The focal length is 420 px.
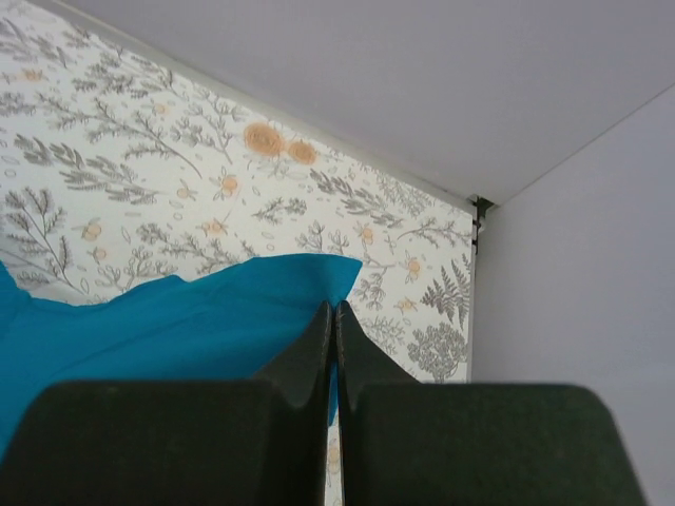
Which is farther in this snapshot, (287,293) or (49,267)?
(49,267)

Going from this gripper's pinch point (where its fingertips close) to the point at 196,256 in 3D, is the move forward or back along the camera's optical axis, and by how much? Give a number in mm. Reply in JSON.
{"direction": "forward", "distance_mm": 178}

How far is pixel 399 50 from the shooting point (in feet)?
1.221

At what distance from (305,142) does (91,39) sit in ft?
0.699

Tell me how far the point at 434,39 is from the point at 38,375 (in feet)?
1.265

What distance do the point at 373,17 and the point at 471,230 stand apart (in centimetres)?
26.1

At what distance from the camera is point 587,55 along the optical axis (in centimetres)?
34.4

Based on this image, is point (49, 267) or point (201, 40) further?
point (201, 40)

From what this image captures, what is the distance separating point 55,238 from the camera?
11.40 inches

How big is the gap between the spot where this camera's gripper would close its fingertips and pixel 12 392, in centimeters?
21.2

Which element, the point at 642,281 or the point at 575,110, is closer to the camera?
the point at 642,281

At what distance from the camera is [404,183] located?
0.461 metres

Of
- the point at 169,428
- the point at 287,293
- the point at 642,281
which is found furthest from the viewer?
the point at 642,281

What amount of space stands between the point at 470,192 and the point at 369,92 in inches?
7.28

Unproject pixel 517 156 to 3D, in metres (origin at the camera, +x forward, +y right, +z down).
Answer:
(0.449, 0.195, -0.110)

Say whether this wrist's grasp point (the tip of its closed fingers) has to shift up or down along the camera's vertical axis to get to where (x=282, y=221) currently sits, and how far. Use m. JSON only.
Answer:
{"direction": "up", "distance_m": 0.051}

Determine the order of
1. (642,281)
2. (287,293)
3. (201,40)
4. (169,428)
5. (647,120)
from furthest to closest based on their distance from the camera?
(201,40) → (647,120) → (642,281) → (287,293) → (169,428)

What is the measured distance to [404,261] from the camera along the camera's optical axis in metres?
0.414

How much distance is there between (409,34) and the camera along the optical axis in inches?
14.11

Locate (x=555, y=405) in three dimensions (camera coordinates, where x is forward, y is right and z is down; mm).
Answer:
(32, 17, 12)

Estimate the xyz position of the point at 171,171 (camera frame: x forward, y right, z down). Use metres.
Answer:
(0.349, -0.141, -0.073)

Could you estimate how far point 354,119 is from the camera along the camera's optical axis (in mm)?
447

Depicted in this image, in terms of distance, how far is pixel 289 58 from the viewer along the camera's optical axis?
0.400 m

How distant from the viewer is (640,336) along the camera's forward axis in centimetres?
29.8

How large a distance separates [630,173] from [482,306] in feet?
0.597

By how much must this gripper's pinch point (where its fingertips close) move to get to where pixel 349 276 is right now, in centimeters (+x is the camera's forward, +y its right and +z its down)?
(1.0, 0.6, -1.2)

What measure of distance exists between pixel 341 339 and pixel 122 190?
0.946 ft
